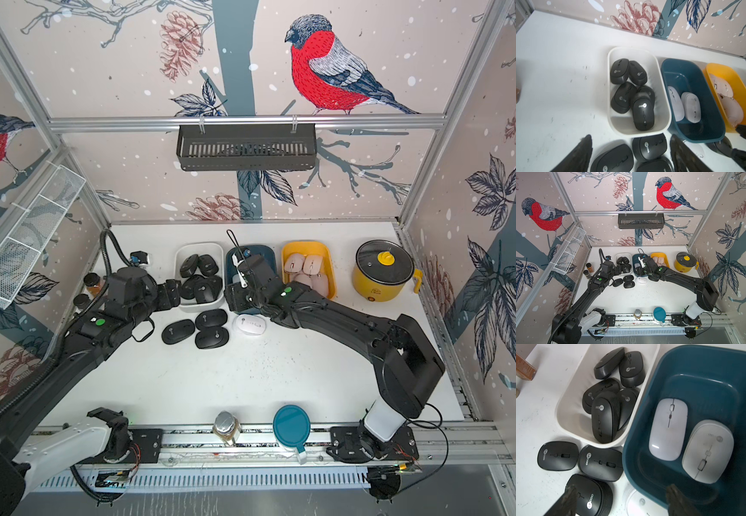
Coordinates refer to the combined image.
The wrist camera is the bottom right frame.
Q: wrist view, fingers at the teal bin at x=708, y=359, up or down?
A: up
Q: If we only count the gripper's forward direction, how far is the teal bin at x=708, y=359 from the fingertips? I need it in centimetres. Just the number.
A: 19.1
Q: Does the end effector need a leftward or rightward shift to align with the teal bin at x=708, y=359?
A: right
